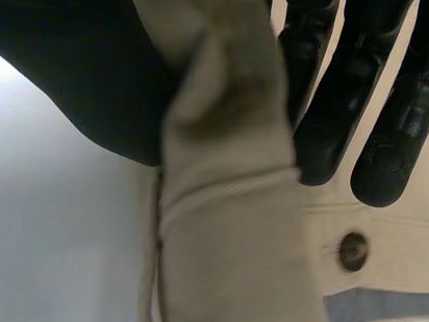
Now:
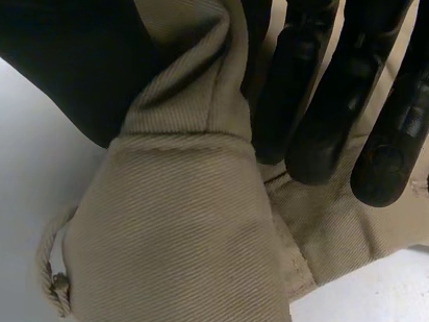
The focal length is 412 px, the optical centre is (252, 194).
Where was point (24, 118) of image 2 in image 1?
[35, 124]
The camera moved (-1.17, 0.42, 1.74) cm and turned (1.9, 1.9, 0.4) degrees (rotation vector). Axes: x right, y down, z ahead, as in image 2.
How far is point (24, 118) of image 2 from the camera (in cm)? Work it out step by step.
Match in image 1: (35, 124)
Lens distortion: small
Corrected for the turn = (35, 124) rotated by (-1.9, -1.9, -0.4) degrees = (18, 138)
Shift in y = 138 − 118 = 20 px
Pixels from centre = 138 − 194 = -56 px
Depth = (focal length × move down − pixels from centre × move ahead) / shift = (412 × 0.42 − (-56) × 1.74) / 20 = (173.04 − (-97.44)) / 20 = 270.48 / 20 = 13.5 cm
